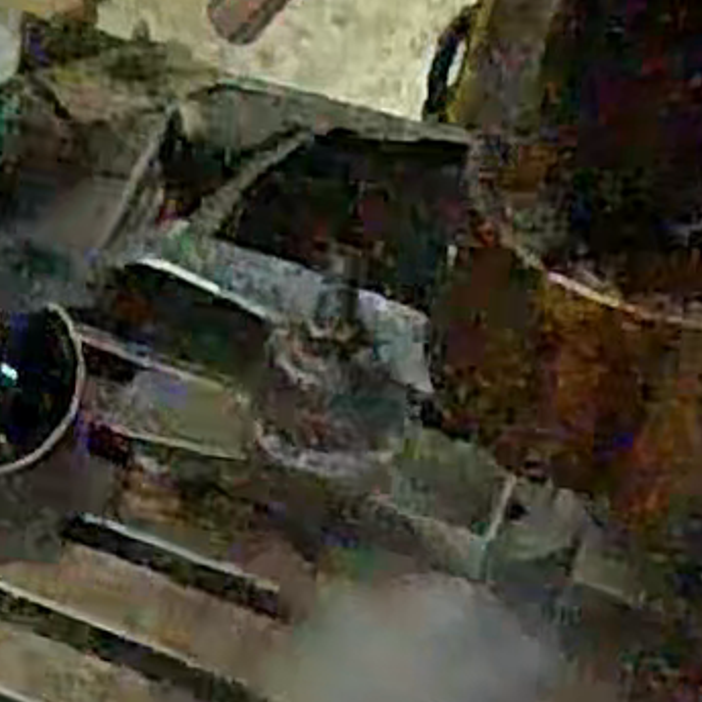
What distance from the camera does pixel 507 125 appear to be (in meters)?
0.726

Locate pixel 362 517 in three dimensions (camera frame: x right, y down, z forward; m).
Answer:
(0.004, 0.068, 0.586)

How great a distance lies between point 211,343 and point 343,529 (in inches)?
4.72

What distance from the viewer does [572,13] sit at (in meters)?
0.725

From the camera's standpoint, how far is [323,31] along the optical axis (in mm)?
1780

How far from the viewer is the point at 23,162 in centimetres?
144.2

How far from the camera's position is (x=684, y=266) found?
0.707 metres

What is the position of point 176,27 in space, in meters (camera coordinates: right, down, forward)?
(-0.209, -0.379, 1.739)

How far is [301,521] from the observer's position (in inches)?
23.12

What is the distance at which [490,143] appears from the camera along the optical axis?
0.719m

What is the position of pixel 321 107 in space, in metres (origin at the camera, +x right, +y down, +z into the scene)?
(-0.018, -0.131, 0.808)

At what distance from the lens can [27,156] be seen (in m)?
1.444

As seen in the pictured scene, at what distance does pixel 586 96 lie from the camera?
0.725m
